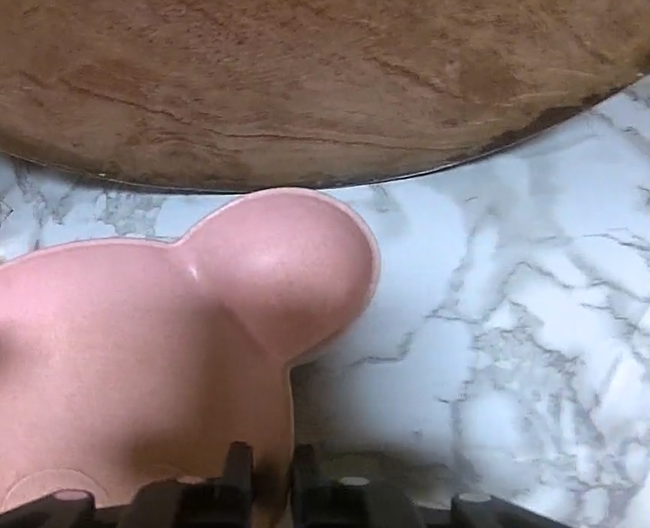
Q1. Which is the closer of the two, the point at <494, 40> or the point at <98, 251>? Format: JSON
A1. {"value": "point at <494, 40>"}

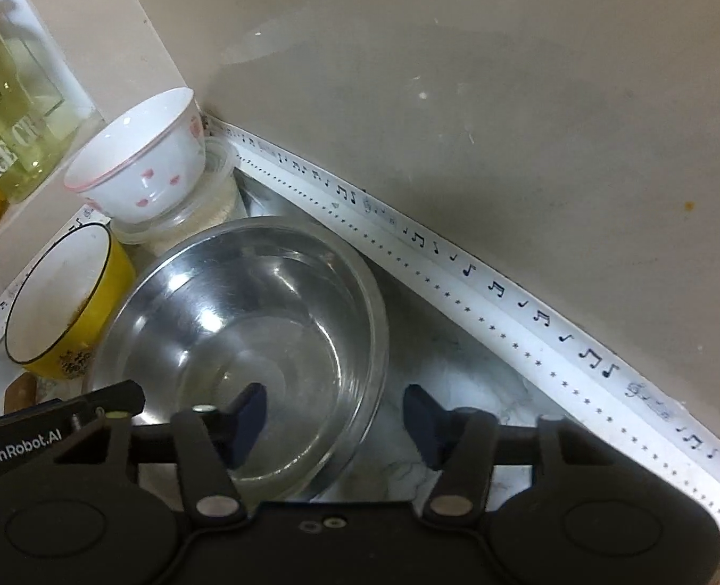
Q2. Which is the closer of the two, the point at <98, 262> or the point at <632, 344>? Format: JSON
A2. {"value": "point at <632, 344>"}

